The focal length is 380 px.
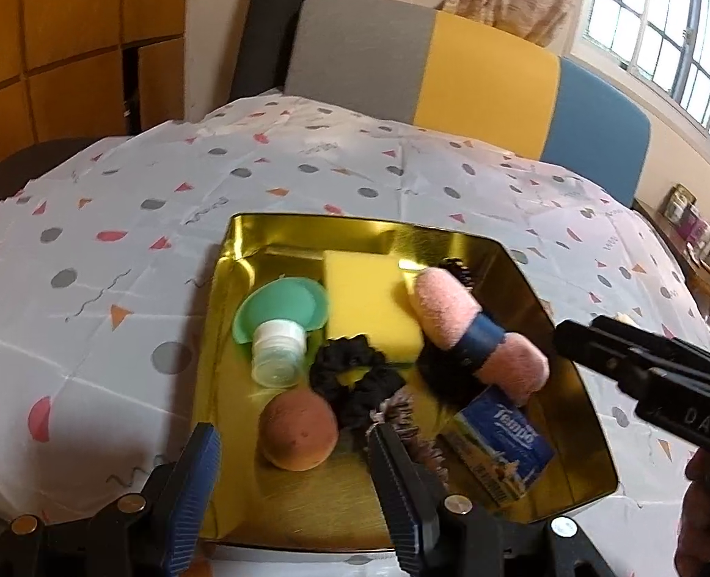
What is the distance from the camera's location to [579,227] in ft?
2.135

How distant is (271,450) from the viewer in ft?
0.601

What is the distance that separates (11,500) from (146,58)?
4.114 ft

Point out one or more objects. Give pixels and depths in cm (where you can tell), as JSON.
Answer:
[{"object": "yellow sponge", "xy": [366, 302], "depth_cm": 28.4}, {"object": "black scrunchie", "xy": [354, 381], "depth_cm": 23.4}, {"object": "blue band", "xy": [478, 332]}, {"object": "gold tray", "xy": [571, 393], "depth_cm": 25.7}, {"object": "blue tissue pack", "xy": [500, 447], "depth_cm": 21.6}, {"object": "green-and-white bottle", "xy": [280, 325], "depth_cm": 24.9}]

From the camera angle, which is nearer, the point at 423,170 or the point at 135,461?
the point at 135,461

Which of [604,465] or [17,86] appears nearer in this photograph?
[604,465]

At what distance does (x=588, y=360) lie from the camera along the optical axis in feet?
0.510

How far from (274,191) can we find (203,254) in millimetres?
156

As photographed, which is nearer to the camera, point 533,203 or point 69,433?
point 69,433

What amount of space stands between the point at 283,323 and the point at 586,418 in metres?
0.239

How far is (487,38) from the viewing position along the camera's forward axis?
0.834 meters

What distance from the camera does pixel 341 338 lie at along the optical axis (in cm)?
24.1

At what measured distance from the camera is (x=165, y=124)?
0.626m

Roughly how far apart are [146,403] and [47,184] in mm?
447

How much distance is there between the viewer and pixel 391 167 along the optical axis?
60.1 cm

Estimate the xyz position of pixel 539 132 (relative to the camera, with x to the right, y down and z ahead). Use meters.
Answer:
(0.538, -0.451, 0.919)

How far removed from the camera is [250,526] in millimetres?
175

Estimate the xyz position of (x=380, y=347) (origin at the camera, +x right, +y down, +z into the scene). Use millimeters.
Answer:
(19, 41, 264)
